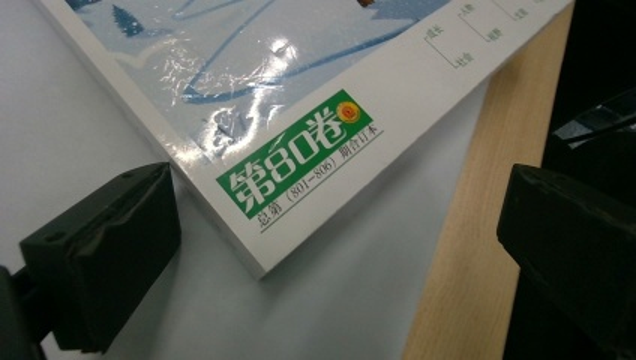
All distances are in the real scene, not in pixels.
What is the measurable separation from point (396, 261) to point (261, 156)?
61 millimetres

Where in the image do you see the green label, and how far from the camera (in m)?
(299, 156), 0.110 m

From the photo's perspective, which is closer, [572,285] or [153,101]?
[572,285]

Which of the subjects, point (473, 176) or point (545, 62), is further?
point (545, 62)

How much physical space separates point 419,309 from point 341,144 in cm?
6.6

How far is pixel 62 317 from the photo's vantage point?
56 millimetres

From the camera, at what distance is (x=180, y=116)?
0.348ft

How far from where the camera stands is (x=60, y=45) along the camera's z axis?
113 millimetres

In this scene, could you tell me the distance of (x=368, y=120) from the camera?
0.121 meters

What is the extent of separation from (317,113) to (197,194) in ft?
0.162

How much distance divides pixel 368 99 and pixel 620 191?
0.209 meters

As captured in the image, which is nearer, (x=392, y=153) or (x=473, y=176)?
(x=392, y=153)

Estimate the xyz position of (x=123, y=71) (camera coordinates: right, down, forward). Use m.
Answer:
(-0.064, -0.036, 0.107)

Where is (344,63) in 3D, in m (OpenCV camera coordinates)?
(0.010, -0.045, 0.127)

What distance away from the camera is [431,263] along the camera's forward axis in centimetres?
12.3

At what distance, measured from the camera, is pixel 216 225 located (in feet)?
0.328

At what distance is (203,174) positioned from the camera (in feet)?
0.331

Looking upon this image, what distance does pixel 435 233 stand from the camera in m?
0.127
